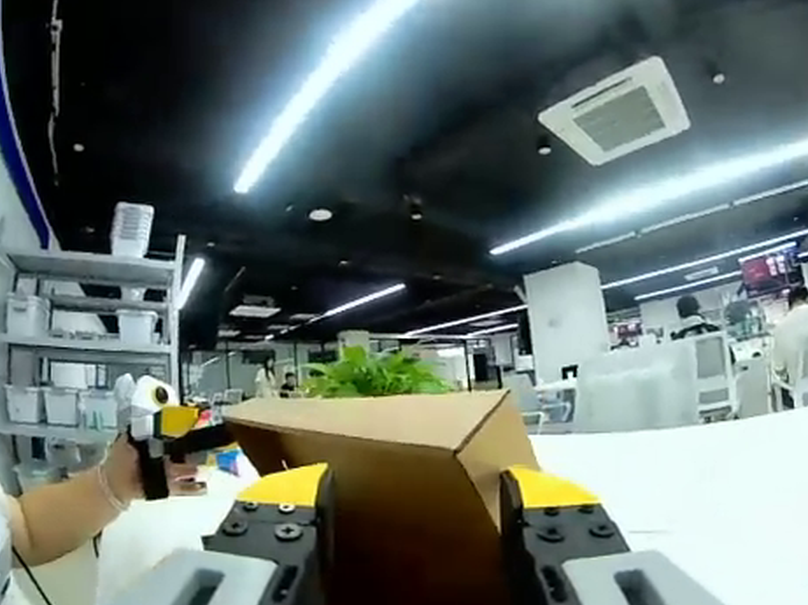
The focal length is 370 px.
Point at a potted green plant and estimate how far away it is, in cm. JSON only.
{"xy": [360, 376], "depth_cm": 85.5}
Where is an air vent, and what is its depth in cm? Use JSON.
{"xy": [628, 113], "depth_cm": 188.1}
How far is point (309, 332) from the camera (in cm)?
567.1
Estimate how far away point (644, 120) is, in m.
1.922
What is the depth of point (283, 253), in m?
4.267
